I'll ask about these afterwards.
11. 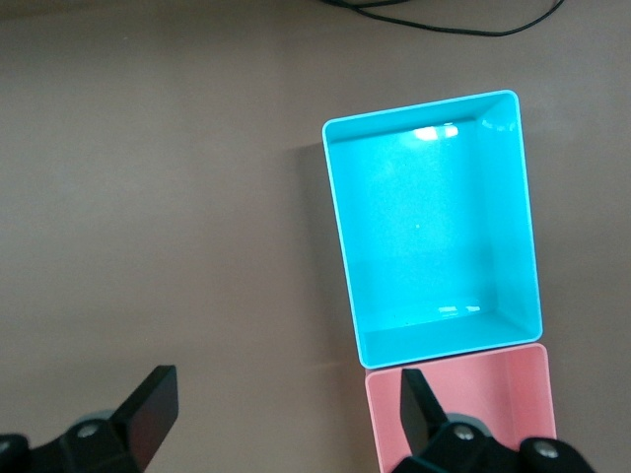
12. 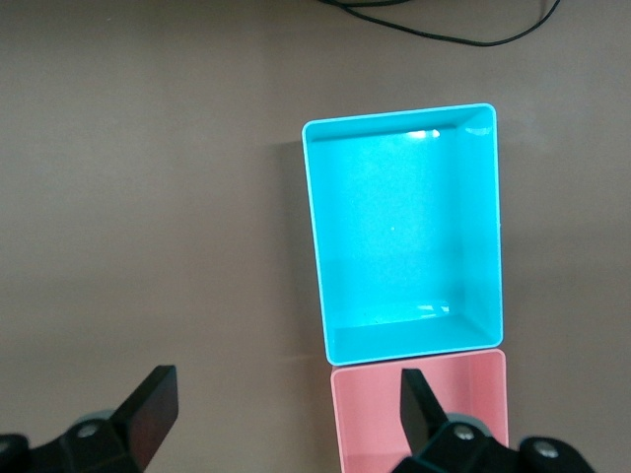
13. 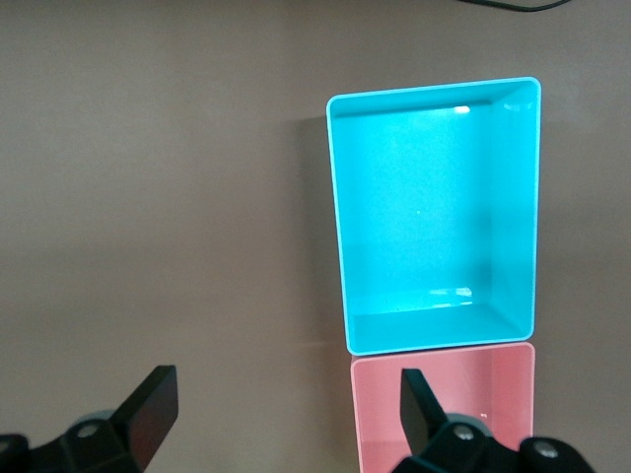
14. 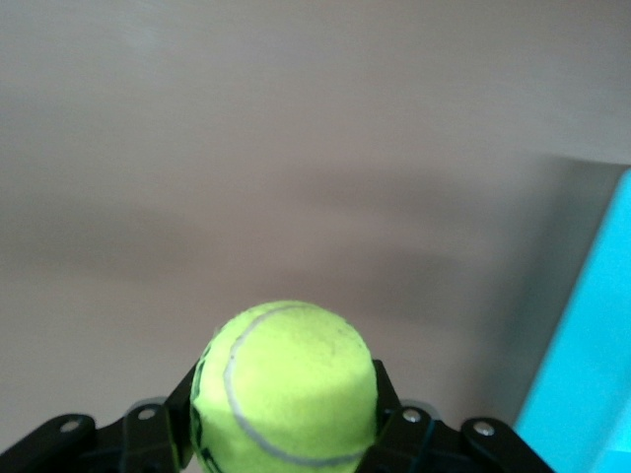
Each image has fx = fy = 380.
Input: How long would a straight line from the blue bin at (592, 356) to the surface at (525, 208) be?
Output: I get 14.0 cm.
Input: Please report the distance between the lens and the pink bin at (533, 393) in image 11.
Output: Somewhere near 53.7 cm.
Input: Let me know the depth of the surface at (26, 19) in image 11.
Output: Close to 54.1 cm.
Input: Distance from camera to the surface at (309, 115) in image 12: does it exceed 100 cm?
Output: No
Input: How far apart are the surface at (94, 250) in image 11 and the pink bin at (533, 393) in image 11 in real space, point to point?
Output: Just about 67.9 cm.
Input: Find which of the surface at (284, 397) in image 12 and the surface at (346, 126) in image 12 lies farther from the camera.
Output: Farther: the surface at (284, 397) in image 12
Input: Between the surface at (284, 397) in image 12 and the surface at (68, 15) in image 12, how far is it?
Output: Just about 64.9 cm.
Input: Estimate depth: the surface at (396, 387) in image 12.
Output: It's roughly 61.9 cm from the lens.
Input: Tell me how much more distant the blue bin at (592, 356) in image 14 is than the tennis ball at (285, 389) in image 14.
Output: Roughly 20.5 cm farther from the camera.
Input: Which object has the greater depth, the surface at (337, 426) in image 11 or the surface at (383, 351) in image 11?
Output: I think the surface at (337, 426) in image 11.
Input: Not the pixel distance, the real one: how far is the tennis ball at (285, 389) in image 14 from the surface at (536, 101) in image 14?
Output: Somewhere around 30.2 cm.
